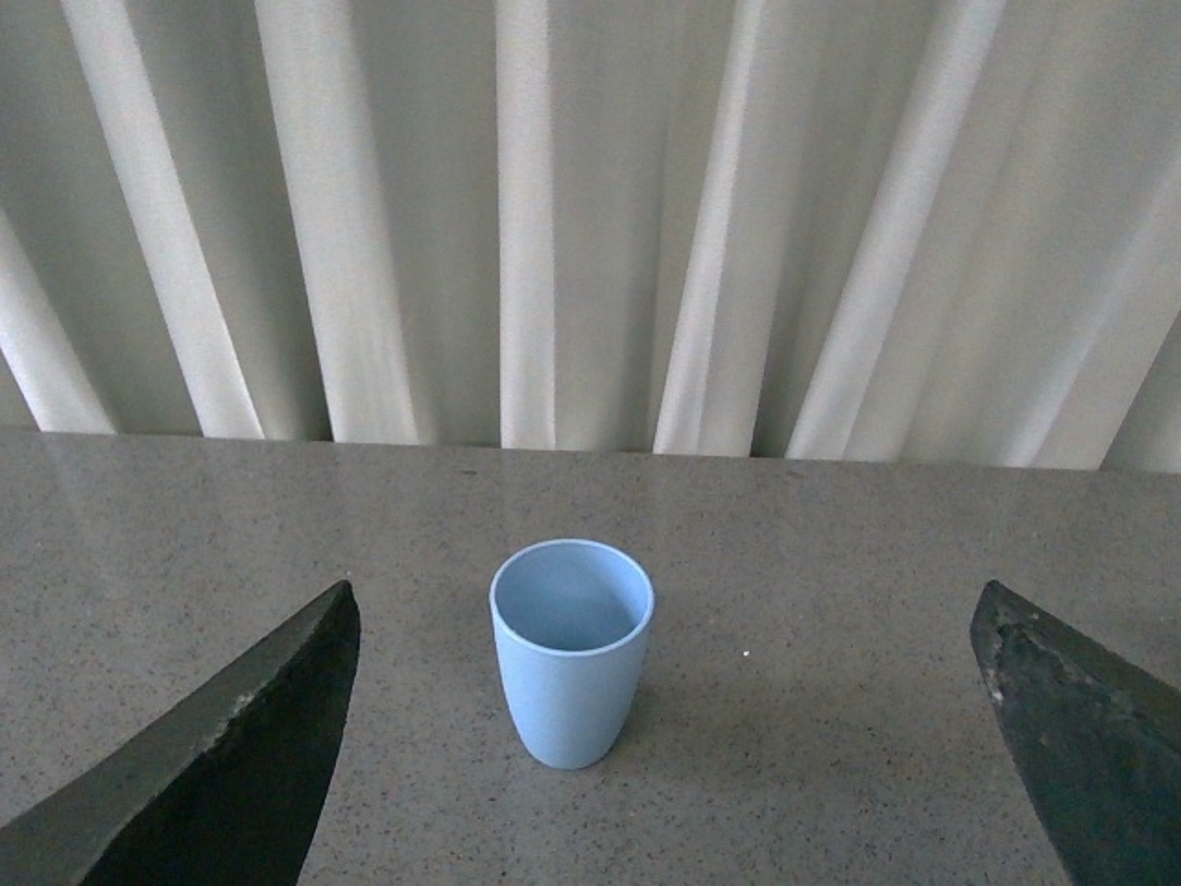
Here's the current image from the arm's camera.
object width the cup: 6.8cm
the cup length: 11.7cm
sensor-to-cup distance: 40.4cm
